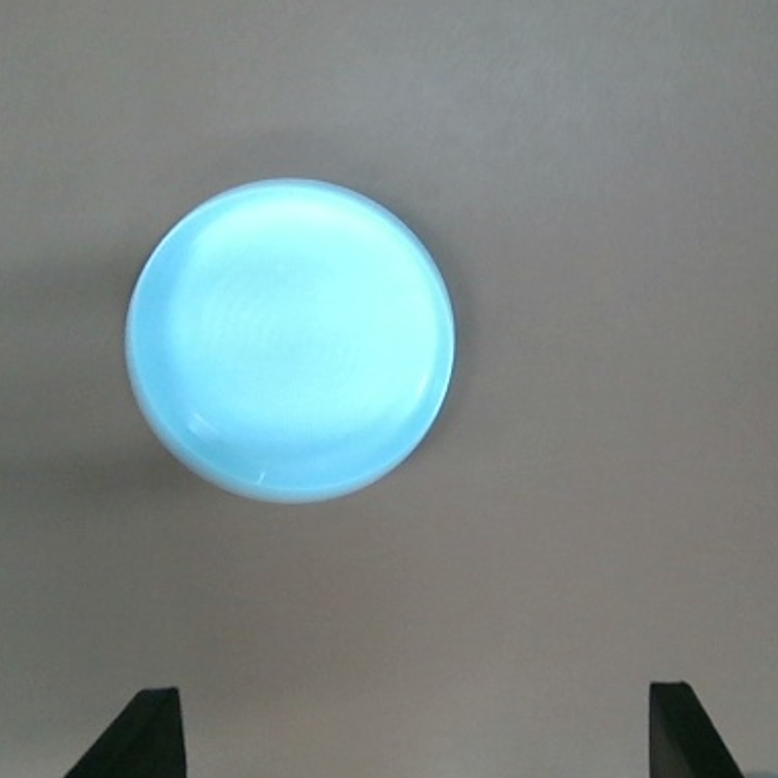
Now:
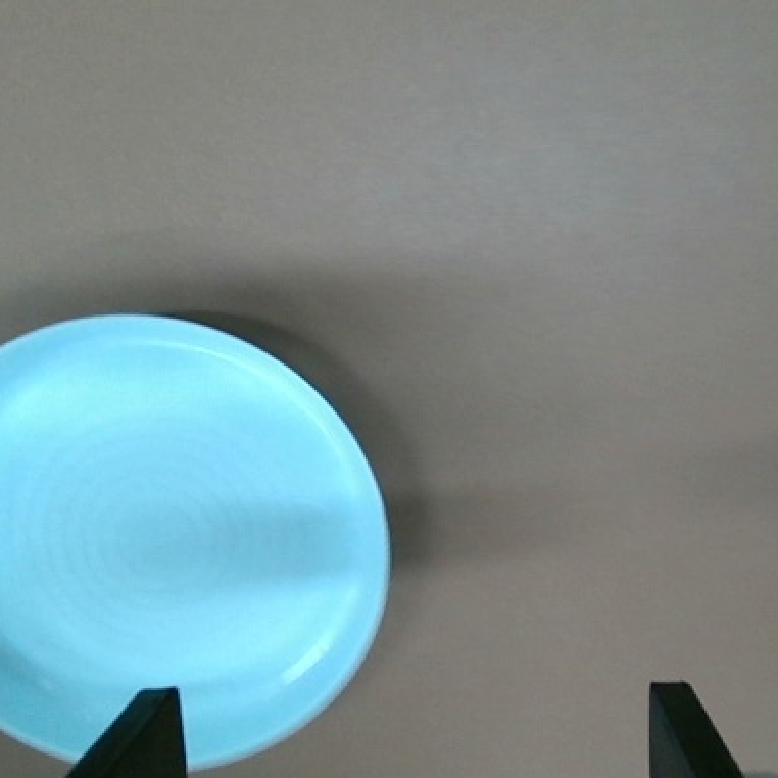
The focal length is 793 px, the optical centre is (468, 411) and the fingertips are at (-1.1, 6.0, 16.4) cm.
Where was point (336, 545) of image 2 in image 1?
[418, 362]
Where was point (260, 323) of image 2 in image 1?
[390, 195]
